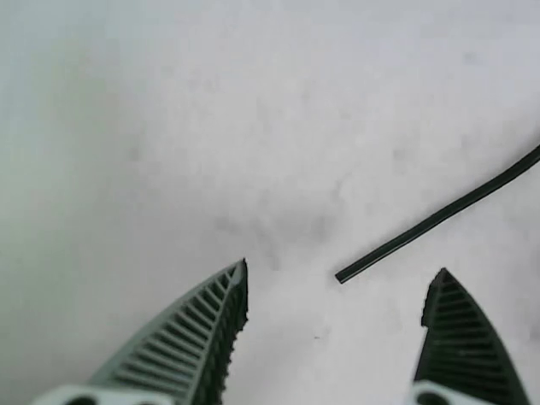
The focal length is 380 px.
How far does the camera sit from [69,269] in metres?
0.18

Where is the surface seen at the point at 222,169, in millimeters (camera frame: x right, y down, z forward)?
(-22, -15, 177)

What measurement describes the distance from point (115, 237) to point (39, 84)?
0.09 meters

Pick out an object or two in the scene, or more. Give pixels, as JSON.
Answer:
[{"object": "thin cord", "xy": [441, 215]}]

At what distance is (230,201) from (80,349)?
0.300ft

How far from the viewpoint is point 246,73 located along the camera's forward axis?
18.4 centimetres

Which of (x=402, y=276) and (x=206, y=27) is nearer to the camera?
(x=402, y=276)

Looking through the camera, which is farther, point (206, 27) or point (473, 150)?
point (206, 27)

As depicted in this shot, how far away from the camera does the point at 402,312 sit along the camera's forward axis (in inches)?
6.29

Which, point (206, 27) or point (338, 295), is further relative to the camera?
point (206, 27)

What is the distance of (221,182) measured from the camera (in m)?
0.18

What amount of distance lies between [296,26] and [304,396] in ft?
0.54

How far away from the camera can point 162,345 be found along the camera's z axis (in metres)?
0.09

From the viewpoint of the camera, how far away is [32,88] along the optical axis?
0.636ft

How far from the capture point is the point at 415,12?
18.1 centimetres

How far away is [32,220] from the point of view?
182 mm

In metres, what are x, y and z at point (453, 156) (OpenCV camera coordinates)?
(0.080, -0.020, 0.168)

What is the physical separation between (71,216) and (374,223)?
0.453ft
